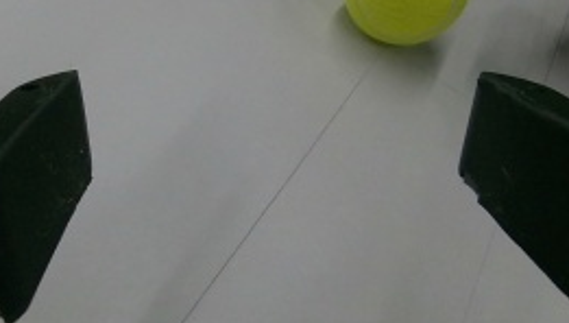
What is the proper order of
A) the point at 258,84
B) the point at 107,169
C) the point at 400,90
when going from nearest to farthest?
the point at 107,169 < the point at 258,84 < the point at 400,90

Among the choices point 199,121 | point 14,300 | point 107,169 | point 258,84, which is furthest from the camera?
point 258,84

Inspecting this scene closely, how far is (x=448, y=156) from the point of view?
0.251m

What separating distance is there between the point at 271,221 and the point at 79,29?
0.437 feet

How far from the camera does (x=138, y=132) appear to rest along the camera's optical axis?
20.4cm

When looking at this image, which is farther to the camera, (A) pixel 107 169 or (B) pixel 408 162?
(B) pixel 408 162

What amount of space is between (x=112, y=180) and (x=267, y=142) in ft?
0.236

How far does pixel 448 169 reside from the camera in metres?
0.246

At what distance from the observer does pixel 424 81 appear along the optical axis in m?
0.277

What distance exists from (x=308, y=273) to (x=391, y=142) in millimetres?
87

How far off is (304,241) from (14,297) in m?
0.138

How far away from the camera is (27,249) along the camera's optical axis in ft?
0.246

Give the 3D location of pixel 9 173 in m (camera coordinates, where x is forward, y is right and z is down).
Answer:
(0.068, -0.042, 0.002)

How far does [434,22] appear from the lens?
0.818 ft

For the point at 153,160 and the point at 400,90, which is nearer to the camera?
the point at 153,160

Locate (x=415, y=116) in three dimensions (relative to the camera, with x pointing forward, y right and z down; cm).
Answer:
(26.0, 7.0, -2.4)

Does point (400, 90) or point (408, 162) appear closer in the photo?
point (408, 162)

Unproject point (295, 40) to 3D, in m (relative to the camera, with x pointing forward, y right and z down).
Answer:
(0.264, 0.006, -0.068)

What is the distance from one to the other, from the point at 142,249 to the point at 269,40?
5.34 inches

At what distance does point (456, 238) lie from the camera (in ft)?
0.739

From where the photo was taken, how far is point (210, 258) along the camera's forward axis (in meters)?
0.185

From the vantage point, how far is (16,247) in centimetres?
7.1

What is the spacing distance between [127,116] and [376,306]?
0.435ft
